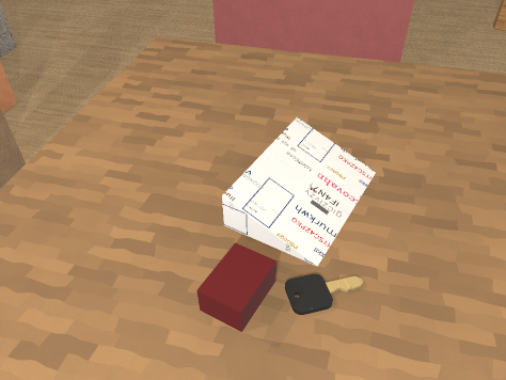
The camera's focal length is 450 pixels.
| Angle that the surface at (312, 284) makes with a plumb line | 90 degrees |
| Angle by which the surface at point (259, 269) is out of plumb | 90 degrees |
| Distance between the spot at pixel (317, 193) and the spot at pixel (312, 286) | 7.6 cm |
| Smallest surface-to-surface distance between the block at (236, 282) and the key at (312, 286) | 0.7 cm |
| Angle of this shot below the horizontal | 42 degrees |
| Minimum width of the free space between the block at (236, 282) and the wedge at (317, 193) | 2.3 cm |
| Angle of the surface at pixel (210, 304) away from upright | 0 degrees |
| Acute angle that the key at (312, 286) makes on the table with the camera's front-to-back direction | 76 degrees |
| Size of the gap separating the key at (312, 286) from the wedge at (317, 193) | 0.8 cm |
